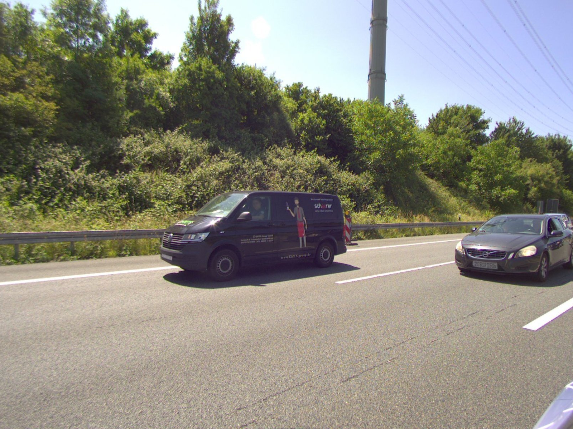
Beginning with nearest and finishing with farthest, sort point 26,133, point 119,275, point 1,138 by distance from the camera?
point 119,275
point 26,133
point 1,138

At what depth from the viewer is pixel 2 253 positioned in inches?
391

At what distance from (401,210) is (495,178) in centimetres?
2058

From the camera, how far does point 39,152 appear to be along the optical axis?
14.5 m

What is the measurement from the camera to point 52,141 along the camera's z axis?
15.0m

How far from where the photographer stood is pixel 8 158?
14.0 meters

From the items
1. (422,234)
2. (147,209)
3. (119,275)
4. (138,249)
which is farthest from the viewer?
(422,234)

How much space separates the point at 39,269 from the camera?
862cm

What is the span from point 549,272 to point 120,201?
1504cm

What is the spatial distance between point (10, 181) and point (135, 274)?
352 inches

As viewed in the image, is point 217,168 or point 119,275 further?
point 217,168

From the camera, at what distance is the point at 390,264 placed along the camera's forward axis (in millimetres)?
9848

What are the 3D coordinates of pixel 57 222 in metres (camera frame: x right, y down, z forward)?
(-7.92, 0.25, 12.46)

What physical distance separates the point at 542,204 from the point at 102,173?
163ft

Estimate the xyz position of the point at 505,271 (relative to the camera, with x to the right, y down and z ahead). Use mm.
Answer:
(4703, 1192, 7582)

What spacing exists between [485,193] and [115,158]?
1524 inches

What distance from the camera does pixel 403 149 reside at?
2730 centimetres

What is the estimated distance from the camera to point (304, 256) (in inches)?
348

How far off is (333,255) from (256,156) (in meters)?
15.2

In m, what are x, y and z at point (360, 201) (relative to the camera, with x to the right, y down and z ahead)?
(5.13, -0.85, 24.38)

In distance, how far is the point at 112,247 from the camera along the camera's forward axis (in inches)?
449

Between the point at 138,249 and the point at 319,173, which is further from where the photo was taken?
the point at 319,173

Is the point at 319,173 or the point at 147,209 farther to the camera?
the point at 319,173
